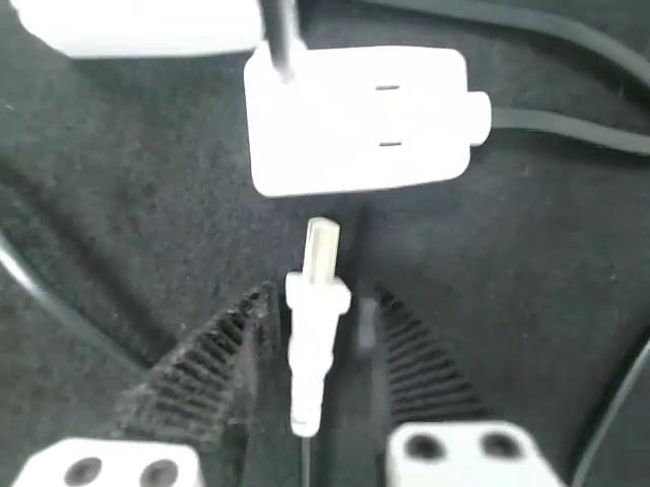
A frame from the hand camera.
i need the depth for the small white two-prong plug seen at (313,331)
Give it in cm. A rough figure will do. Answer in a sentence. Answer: It's about 11 cm away.
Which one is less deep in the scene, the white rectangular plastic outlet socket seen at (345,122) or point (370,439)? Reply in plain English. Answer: The white rectangular plastic outlet socket seen at (345,122), it seems.
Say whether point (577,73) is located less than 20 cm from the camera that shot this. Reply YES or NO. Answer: YES
